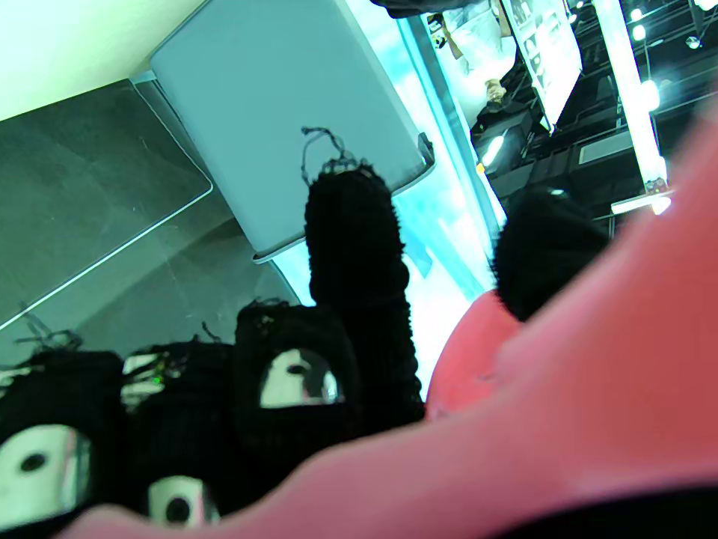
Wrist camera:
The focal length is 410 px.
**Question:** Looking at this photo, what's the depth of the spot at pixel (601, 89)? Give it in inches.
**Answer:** It's roughly 151.1 in from the lens.

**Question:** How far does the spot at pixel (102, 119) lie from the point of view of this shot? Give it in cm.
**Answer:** I'd say 45.6 cm.

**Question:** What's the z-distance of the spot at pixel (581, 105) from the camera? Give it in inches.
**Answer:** 154.8 in or so.

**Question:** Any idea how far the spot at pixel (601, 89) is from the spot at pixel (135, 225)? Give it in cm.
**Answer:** 438.4 cm or so.

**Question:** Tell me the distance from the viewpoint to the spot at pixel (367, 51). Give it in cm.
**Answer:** 38.0 cm or so.

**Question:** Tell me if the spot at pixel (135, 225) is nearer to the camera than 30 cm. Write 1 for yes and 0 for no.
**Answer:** 0

